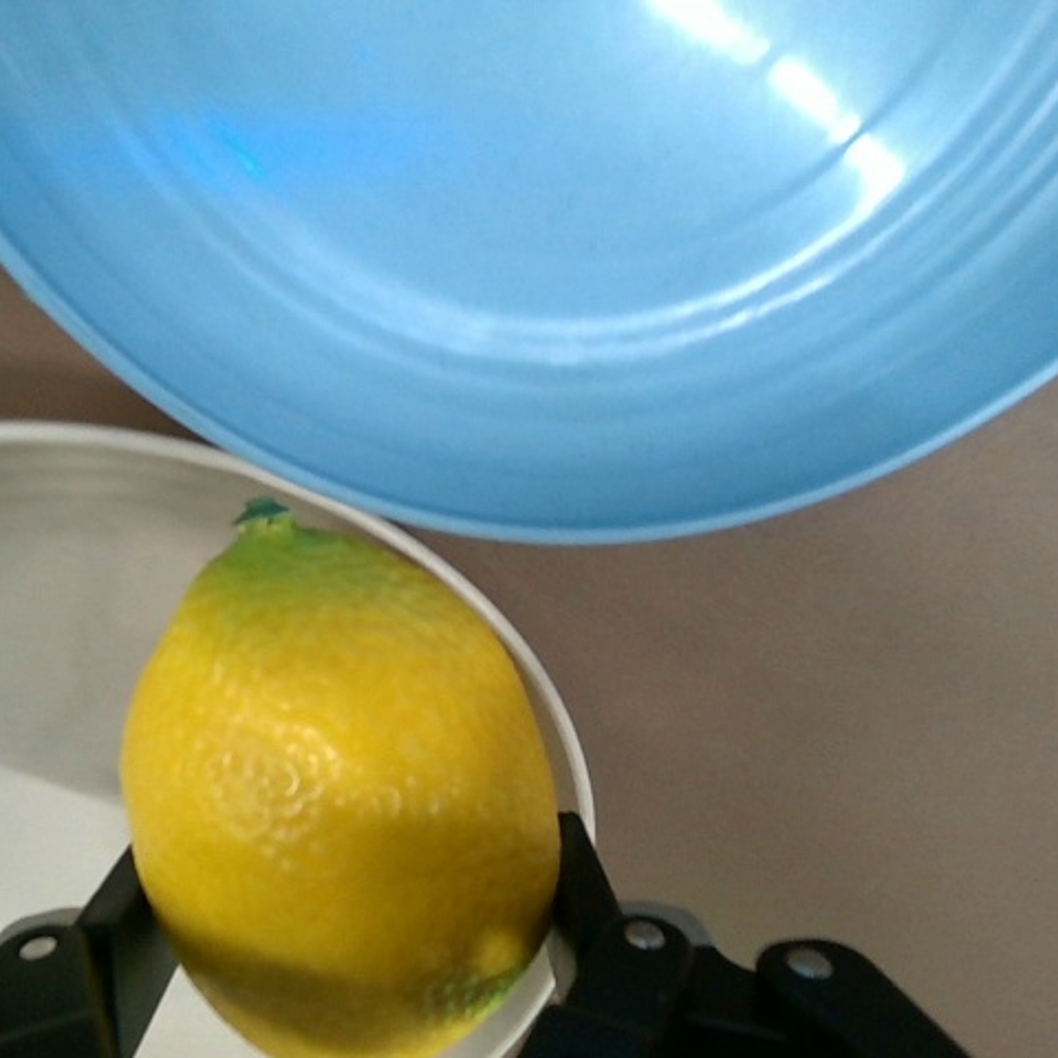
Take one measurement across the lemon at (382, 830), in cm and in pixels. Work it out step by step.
Actual size ≈ 6.8 cm
Opposite edges: (135, 695), (547, 920)
Apparent size = √((547 − 135)² + (920 − 695)²) = 469 px
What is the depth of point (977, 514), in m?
0.163
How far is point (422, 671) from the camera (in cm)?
11.8
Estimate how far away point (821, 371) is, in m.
0.130
